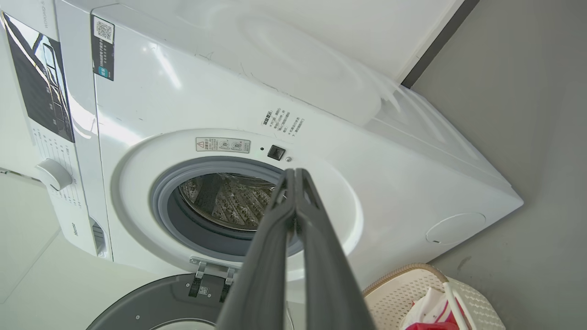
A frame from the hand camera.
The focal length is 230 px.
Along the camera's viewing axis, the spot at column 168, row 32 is 25.2 cm out.
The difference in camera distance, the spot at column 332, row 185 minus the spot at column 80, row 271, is -50.7 cm.
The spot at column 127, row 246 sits 51.2 cm from the camera.
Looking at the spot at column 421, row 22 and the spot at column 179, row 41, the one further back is the spot at column 421, row 22.
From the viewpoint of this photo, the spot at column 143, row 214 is 45.9 cm away.
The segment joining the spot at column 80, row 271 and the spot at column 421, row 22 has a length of 161.3 cm.
